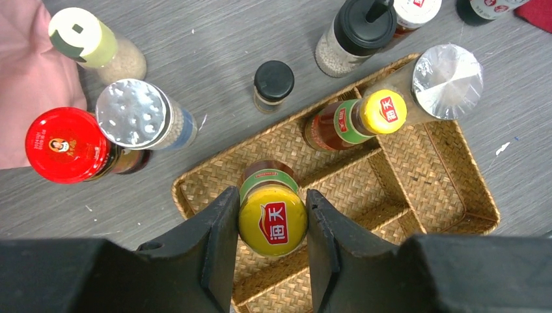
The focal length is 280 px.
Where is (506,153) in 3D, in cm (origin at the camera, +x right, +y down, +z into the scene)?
(35.6, -0.7, 42.9)

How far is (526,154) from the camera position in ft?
1.418

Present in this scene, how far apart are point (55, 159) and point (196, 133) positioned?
168 mm

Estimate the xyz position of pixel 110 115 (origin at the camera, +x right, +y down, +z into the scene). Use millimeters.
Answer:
(-134, -35, 226)

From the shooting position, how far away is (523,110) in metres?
0.431

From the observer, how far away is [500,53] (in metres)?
0.425

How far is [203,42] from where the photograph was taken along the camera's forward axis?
38.0 cm

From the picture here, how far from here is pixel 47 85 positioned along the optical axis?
1.046ft

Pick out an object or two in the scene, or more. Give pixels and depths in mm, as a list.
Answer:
- yellow-capped dark sauce bottle (272, 221): 126 mm
- tan woven divided tray (202, 189): 380 mm

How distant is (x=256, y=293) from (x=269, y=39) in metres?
0.330

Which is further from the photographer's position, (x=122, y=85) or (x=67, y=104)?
(x=67, y=104)

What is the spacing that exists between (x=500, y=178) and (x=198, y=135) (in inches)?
18.01

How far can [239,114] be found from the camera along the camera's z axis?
38.6 cm

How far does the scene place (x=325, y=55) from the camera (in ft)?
1.184

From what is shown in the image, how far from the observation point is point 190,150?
1.247 ft

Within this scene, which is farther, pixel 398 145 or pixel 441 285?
pixel 398 145

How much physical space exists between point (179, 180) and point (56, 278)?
0.303 m

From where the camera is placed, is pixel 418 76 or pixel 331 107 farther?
pixel 331 107
